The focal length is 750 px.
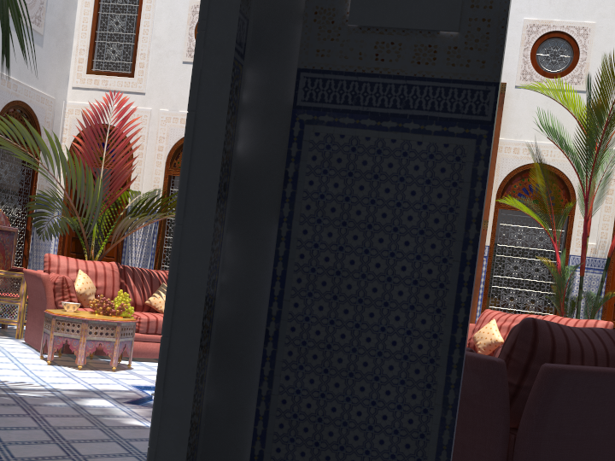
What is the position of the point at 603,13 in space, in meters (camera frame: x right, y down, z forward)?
(2.40, -1.75, 6.16)

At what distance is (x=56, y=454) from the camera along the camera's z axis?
258cm

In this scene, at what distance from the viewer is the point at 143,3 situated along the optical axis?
7.11 metres

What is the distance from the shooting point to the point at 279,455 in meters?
1.73

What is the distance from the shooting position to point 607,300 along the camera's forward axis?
5345 millimetres

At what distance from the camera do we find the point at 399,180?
173 centimetres

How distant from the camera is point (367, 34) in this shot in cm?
178

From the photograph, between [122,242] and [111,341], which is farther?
[122,242]

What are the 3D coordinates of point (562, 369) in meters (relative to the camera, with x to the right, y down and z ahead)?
(0.75, 0.41, 2.14)

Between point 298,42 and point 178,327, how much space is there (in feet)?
2.47

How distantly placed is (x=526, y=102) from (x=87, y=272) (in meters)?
3.74

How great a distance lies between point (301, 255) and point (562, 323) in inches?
136

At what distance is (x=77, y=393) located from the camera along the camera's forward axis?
3.76 m

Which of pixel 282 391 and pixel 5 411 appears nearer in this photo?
pixel 282 391

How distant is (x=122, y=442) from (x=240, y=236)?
4.61ft

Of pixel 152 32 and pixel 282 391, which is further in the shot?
pixel 152 32

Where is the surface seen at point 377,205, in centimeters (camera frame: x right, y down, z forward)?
(16, -6, 174)

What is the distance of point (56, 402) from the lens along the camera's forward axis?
3471 millimetres

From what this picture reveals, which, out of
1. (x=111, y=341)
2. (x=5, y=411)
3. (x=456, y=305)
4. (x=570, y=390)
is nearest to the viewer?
(x=456, y=305)

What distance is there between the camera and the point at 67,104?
719 cm

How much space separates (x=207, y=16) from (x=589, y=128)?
162 inches

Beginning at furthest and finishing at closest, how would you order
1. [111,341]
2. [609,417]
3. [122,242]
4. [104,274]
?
[122,242]
[104,274]
[111,341]
[609,417]

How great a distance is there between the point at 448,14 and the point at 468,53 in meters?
0.10
